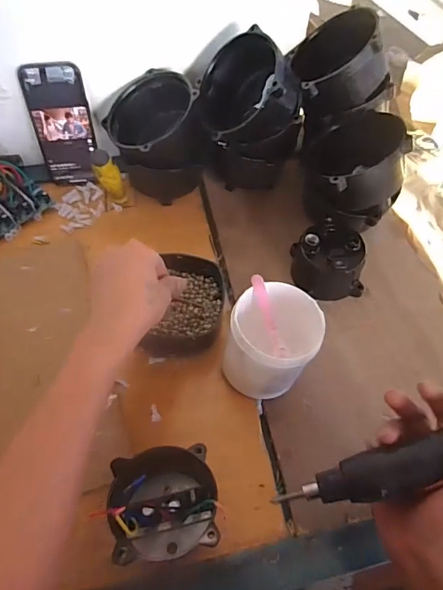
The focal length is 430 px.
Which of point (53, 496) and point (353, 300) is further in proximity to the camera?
point (353, 300)

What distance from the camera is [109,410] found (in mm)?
484

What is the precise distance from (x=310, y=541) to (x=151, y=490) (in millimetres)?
168

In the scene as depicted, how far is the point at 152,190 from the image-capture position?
663 mm

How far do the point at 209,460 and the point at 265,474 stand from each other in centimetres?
6.2

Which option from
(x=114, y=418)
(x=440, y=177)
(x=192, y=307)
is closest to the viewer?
(x=114, y=418)

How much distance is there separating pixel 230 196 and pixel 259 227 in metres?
0.074

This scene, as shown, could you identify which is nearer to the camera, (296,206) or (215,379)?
(215,379)

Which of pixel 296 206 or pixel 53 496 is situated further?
pixel 296 206

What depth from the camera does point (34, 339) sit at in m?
0.529

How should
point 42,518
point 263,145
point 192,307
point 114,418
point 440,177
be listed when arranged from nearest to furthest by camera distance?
point 42,518 < point 114,418 < point 192,307 < point 263,145 < point 440,177

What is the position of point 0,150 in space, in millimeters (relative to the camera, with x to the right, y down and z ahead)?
(-333, -217, 679)

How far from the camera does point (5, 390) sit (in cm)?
49.7

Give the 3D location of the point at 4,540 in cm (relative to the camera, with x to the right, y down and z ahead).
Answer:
(-13.4, 15.2, 26.4)

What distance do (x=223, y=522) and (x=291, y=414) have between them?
13.8 centimetres

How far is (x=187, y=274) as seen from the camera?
1.854ft

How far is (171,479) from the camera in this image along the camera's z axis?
17.20 inches

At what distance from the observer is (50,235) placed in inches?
24.64

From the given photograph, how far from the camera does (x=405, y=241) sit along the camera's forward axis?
24.89 inches

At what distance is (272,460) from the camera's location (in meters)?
0.467

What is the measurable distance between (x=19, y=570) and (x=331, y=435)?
323 mm

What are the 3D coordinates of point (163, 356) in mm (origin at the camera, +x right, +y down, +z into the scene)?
(-70, 75, 526)

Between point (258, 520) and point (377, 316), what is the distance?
0.975 feet
